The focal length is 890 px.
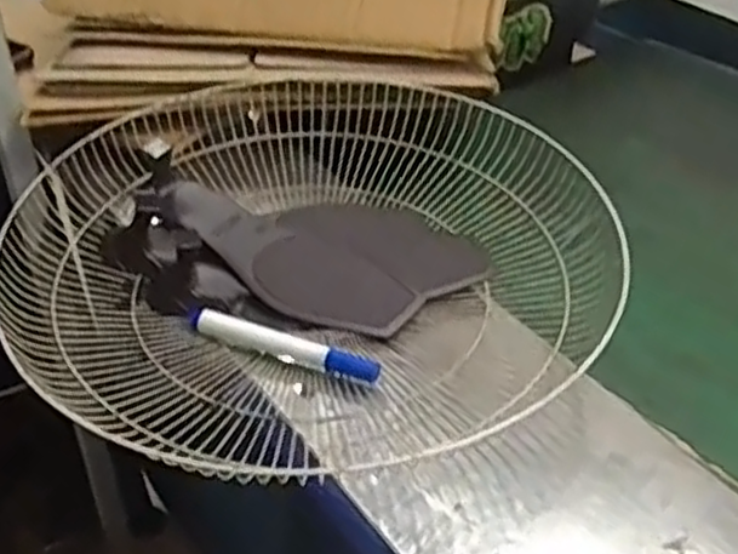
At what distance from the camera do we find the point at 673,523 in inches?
20.82

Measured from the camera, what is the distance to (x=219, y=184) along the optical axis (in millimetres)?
758

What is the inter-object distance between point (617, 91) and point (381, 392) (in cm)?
65.5

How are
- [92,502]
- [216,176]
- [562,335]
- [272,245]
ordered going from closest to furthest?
[562,335] → [272,245] → [216,176] → [92,502]

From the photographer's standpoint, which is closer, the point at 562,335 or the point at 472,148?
the point at 562,335

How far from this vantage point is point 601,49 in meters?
1.253

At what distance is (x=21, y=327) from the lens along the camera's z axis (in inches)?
22.96

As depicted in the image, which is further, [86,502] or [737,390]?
[86,502]

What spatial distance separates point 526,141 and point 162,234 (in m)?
0.306

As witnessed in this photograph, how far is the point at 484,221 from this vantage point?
0.737 metres

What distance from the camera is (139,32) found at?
0.883m

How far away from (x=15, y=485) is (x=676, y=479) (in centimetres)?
109.6

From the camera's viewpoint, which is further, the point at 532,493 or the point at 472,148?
the point at 472,148

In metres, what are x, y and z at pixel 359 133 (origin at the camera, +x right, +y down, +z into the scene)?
(-0.009, -0.125, 0.778)

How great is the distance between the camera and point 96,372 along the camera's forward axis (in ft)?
1.927

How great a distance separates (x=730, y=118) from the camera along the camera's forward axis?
106.4cm

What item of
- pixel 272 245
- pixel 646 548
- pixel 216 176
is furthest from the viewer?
pixel 216 176

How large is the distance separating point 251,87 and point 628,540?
1.596ft

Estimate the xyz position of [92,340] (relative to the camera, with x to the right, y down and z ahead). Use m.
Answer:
(-0.191, 0.044, 0.606)

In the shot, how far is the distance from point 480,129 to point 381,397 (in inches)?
10.87

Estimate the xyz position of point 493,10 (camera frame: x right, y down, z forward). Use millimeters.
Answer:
(116, -248, 840)

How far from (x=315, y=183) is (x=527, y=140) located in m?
0.181

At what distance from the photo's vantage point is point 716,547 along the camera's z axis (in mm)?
516
